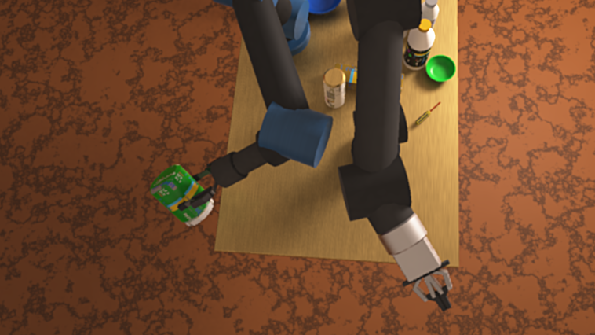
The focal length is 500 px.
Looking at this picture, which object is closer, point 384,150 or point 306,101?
point 384,150

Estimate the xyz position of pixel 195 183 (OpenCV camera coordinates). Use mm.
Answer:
(-222, 35, 1089)

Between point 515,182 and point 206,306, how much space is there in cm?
138.3

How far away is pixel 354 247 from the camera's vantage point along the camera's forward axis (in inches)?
47.85

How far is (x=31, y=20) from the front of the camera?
8.212ft

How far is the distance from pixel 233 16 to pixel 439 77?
1.385 metres

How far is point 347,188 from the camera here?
787 mm

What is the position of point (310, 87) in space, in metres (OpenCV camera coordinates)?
(0.035, -0.216, 1.345)

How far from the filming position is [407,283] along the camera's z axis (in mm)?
829

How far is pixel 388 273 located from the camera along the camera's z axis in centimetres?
201.2

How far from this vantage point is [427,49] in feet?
4.056

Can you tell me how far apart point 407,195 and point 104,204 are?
174.7 cm

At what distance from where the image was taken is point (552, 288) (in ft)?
6.356

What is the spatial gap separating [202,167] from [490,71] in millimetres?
1365

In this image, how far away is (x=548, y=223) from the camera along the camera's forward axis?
200.8 cm
